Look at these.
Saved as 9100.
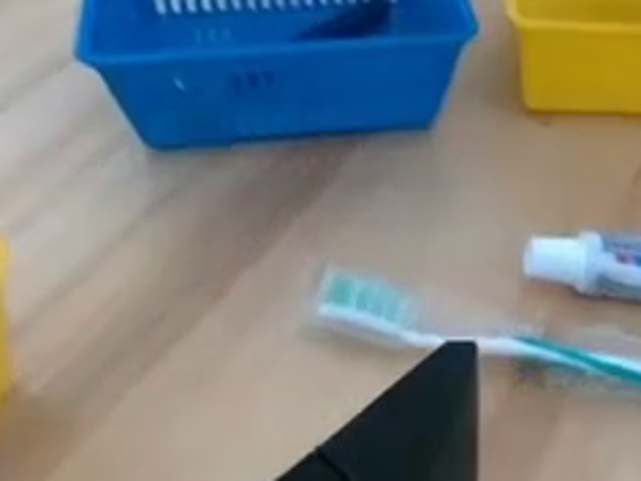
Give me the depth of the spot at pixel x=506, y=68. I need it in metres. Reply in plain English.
The spot at pixel x=506, y=68 sits about 0.420 metres away.

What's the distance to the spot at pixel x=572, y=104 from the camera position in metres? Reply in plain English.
0.393 metres.

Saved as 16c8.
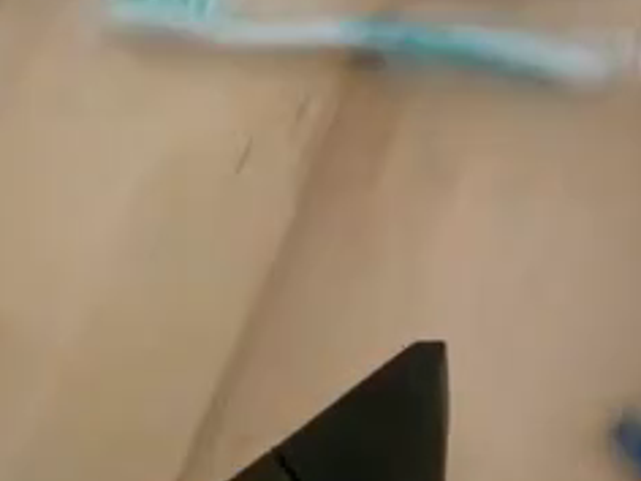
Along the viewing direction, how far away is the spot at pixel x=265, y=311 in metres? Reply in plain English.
The spot at pixel x=265, y=311 sits about 0.268 metres away.

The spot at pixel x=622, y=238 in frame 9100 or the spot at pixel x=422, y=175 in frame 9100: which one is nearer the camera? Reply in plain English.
The spot at pixel x=622, y=238 in frame 9100, it seems.

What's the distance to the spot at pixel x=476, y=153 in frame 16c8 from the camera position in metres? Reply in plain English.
The depth is 0.282 metres.

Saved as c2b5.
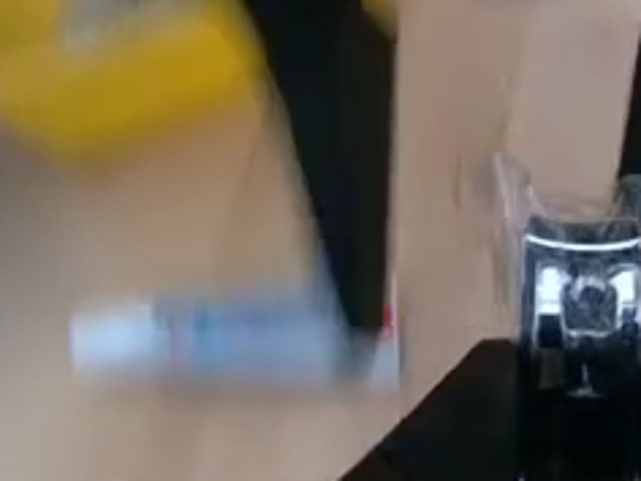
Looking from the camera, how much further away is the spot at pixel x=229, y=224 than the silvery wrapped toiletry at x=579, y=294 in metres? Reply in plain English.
It's 0.228 metres farther away.

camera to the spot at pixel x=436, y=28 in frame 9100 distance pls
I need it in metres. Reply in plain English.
The depth is 0.394 metres.

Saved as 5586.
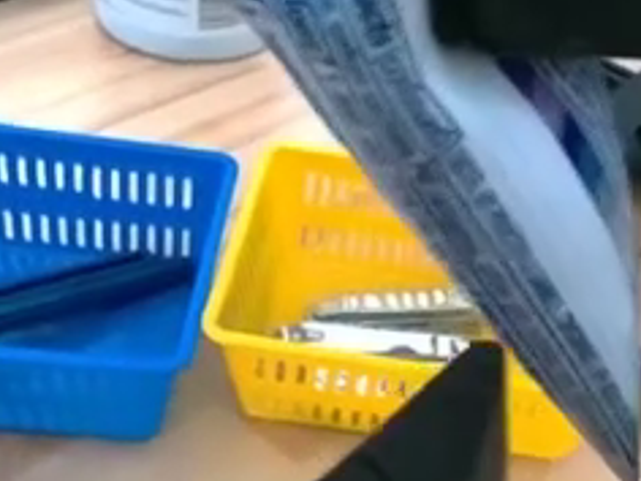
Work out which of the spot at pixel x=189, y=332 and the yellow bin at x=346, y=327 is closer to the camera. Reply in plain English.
The spot at pixel x=189, y=332 is closer to the camera.

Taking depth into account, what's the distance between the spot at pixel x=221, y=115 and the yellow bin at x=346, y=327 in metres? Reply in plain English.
Approximately 0.174 metres.

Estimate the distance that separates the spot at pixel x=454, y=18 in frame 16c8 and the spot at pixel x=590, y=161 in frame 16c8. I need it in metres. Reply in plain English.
0.068 metres or so.

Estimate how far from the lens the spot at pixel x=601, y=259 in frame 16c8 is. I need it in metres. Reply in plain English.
Looks like 0.270 metres.

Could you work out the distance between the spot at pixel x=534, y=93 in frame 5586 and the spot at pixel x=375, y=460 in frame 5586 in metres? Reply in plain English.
I'd say 0.033 metres.

